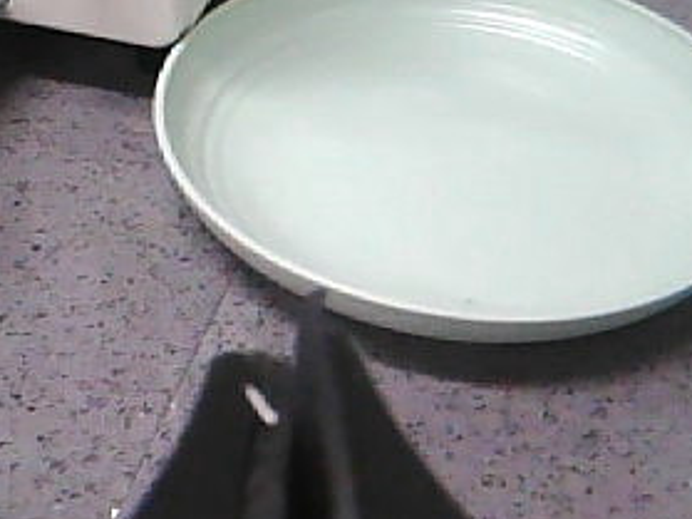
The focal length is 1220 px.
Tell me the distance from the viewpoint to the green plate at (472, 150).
About 42 cm.
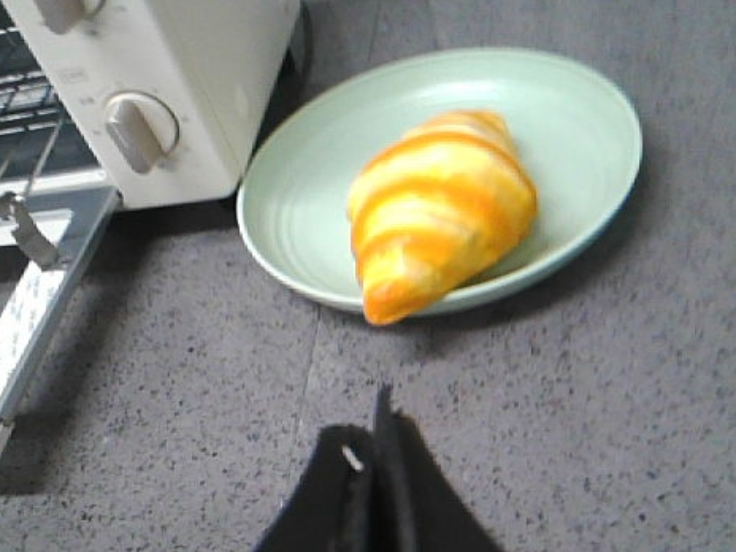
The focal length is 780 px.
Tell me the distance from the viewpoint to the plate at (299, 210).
About 41 cm.
